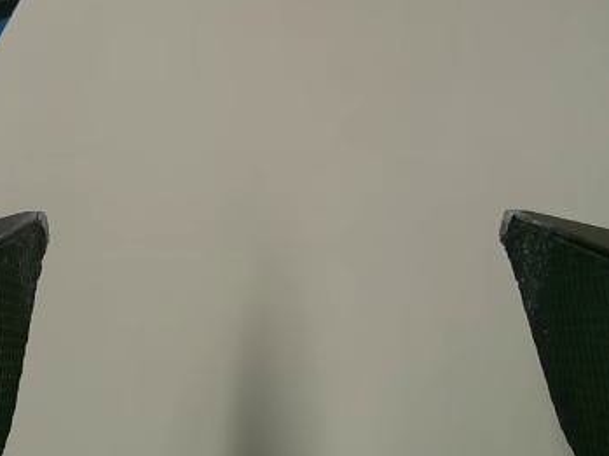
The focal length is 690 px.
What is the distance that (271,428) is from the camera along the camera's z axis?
16.5 centimetres

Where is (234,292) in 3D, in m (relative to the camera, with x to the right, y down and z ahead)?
(-0.020, 0.017, 0.188)

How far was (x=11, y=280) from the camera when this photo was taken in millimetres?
82

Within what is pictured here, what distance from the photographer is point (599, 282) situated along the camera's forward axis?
0.277 feet

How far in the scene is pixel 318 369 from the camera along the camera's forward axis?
17.2cm

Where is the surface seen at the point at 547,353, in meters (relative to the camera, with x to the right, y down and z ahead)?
(0.031, 0.016, 0.097)

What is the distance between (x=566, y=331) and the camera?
9.2 cm

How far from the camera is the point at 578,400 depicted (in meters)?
0.090

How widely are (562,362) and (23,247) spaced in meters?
0.071

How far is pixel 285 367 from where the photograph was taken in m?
0.174

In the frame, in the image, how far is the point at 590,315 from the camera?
86 mm

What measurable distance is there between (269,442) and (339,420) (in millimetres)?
17

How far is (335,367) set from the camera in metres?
0.172

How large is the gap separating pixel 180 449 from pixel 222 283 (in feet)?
0.153

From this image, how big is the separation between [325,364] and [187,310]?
39 mm

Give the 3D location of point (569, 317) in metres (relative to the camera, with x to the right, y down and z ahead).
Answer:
(0.032, 0.011, 0.091)
